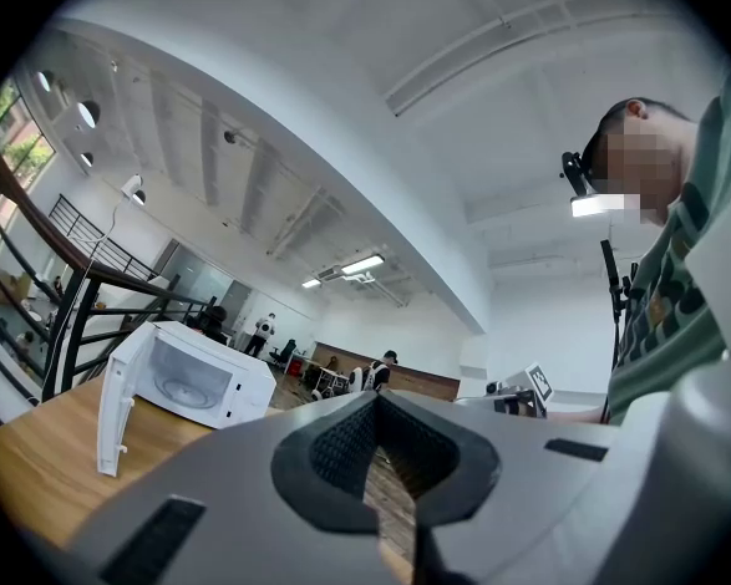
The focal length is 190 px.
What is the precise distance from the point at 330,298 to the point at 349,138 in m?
5.636

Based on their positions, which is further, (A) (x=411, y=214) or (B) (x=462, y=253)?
(B) (x=462, y=253)

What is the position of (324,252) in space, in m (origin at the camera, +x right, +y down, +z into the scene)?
(-1.029, -1.013, 4.633)

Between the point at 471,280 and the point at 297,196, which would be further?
the point at 297,196

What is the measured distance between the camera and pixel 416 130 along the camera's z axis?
160.4 cm

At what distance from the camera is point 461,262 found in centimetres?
200.9

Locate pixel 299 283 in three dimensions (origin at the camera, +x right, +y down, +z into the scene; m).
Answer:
(-2.193, -0.314, 6.118)

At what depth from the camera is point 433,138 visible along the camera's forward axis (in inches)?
63.81

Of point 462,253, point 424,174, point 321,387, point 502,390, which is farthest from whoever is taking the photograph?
point 321,387

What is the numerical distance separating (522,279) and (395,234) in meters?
2.425

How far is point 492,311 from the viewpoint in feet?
8.328

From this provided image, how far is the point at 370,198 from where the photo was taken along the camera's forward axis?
1.207 meters

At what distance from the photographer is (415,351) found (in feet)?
11.063

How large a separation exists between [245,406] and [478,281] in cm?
266.8

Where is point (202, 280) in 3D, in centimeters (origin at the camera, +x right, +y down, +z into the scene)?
(-513.0, -39.8, 493.4)

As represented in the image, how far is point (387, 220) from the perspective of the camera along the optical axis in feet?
4.261

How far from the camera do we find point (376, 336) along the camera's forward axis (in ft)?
14.070

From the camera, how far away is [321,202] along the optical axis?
3.031 metres

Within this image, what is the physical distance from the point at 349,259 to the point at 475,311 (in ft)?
9.968

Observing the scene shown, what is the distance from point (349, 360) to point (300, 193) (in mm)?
3911

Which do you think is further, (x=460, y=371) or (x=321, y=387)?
(x=321, y=387)

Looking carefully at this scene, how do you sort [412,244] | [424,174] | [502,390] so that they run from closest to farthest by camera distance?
[502,390]
[412,244]
[424,174]

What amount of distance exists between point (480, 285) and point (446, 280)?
0.978 m
